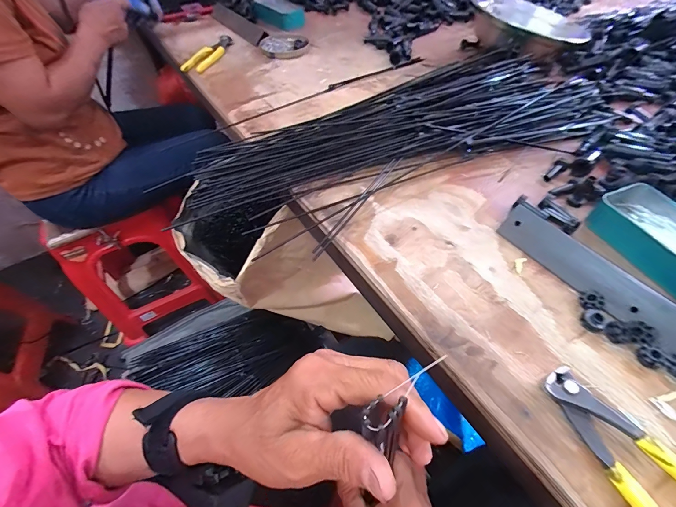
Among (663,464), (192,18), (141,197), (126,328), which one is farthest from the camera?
(126,328)

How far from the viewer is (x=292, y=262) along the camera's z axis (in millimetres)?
714

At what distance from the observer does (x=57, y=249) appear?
2.581 feet

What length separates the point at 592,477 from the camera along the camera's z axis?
0.215m

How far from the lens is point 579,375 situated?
0.257 meters

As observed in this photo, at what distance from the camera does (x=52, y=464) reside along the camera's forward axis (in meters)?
0.236

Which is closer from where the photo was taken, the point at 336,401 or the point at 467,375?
the point at 336,401

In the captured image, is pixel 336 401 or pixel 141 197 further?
pixel 141 197

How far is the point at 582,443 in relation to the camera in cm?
22.7

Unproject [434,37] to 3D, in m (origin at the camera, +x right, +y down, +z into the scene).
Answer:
(0.221, -0.492, 0.714)

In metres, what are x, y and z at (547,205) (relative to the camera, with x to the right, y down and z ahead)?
(0.244, -0.056, 0.363)

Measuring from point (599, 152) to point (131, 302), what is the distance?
58.04 inches

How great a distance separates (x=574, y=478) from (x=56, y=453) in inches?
14.83

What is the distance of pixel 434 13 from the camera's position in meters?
0.767

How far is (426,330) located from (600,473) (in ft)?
0.483

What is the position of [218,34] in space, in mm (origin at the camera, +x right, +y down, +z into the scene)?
(-287, -527, 755)

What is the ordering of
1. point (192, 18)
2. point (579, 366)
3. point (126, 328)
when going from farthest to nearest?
point (126, 328)
point (192, 18)
point (579, 366)

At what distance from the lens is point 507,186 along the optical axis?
40.4cm

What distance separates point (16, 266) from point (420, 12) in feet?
5.850

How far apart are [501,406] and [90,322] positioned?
1443 mm

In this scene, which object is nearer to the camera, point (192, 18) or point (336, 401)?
point (336, 401)

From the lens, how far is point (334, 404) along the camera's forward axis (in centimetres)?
17.1

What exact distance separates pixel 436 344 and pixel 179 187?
2.483 feet
